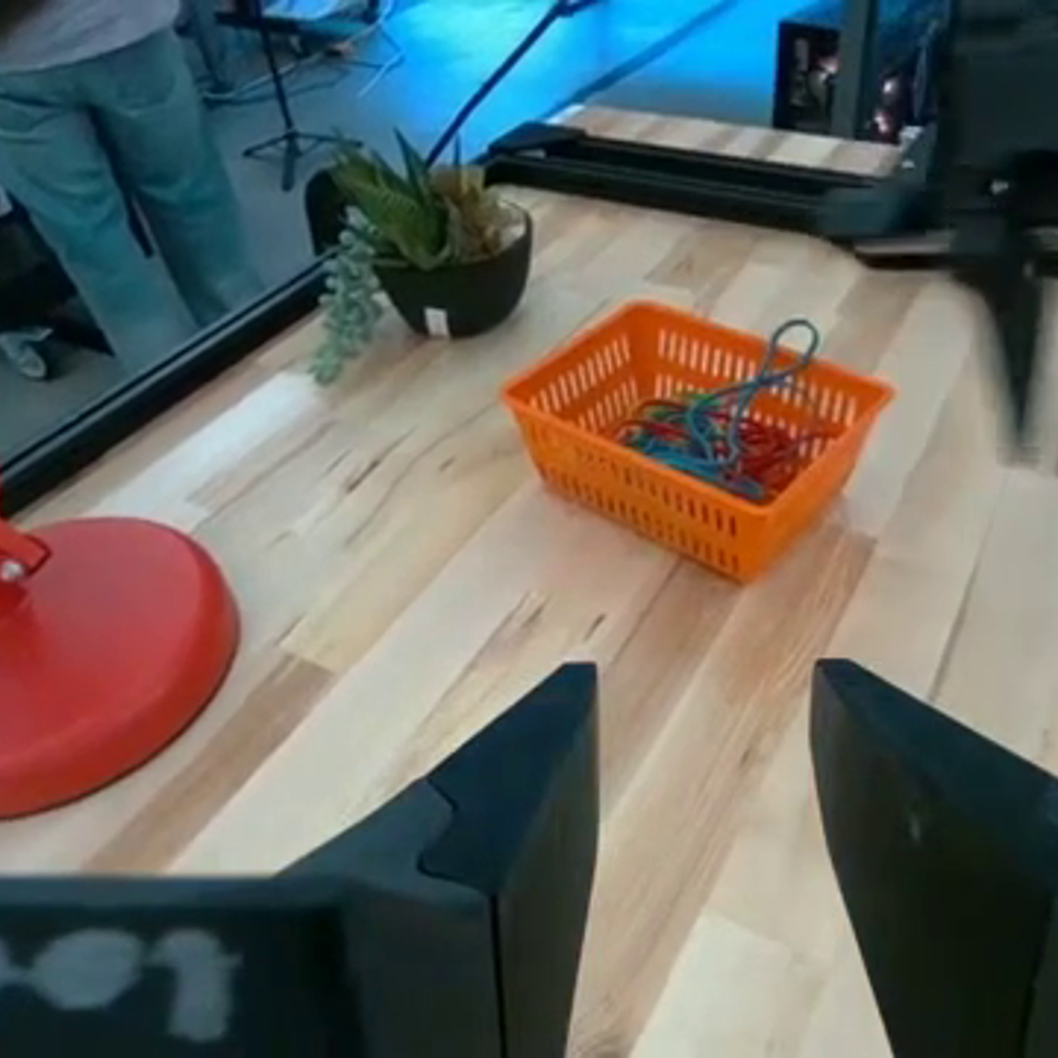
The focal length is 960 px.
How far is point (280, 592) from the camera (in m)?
0.438
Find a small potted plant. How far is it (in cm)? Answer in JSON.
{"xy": [433, 248], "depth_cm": 54.2}
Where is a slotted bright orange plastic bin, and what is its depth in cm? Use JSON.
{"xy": [650, 354], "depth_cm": 51.4}
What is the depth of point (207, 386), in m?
0.572
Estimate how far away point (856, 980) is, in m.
0.297
